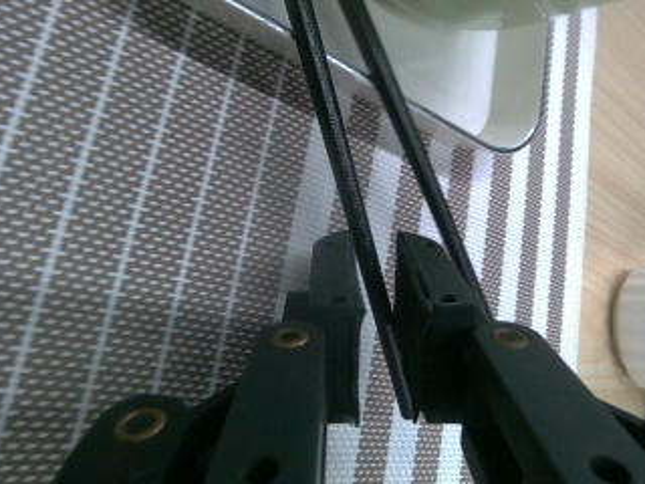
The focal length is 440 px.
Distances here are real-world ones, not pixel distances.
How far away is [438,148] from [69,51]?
0.111 metres

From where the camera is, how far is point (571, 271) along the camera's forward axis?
0.193m

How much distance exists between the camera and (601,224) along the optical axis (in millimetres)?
213

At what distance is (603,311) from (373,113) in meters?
0.158

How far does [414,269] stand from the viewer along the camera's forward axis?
8.8 centimetres

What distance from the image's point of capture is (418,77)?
14.4 cm

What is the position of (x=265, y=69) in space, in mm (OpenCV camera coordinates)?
(-15, -46, 116)

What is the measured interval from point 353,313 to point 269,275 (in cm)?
4.3

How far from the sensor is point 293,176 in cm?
11.9

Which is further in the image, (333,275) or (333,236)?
(333,236)

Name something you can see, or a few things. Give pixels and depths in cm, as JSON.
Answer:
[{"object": "steel tray", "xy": [498, 99], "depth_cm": 16.3}]

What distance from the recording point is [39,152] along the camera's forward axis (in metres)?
0.088

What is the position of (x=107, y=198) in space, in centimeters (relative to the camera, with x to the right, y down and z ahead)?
(-4.6, -0.9, 9.4)

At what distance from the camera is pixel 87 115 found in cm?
9.3

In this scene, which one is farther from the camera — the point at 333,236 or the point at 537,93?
the point at 537,93

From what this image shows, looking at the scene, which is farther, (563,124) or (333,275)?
(563,124)

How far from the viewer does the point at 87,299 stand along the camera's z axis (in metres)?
0.091

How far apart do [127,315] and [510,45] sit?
16.3cm
